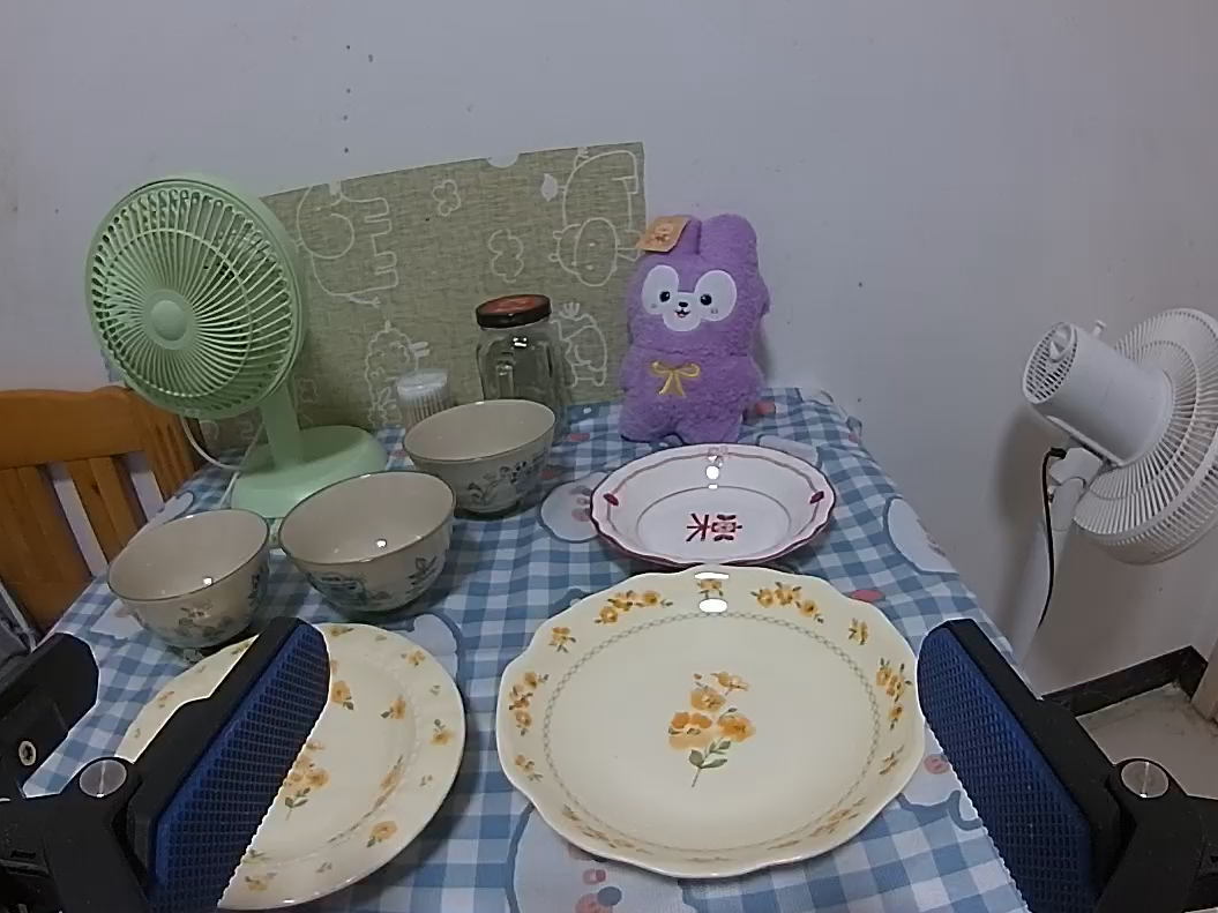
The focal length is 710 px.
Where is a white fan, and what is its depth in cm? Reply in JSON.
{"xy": [1162, 408], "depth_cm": 58.3}
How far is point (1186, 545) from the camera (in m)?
0.549
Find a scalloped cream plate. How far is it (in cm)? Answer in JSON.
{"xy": [707, 720], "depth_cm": 34.9}
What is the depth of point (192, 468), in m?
0.746
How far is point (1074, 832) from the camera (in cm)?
6.1
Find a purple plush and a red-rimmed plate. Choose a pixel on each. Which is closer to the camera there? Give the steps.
Purple plush: pixel (700, 299), depth ≈ 64.7 cm
Red-rimmed plate: pixel (719, 502), depth ≈ 55.6 cm
Depths: 55.6 < 64.7
Answer: red-rimmed plate
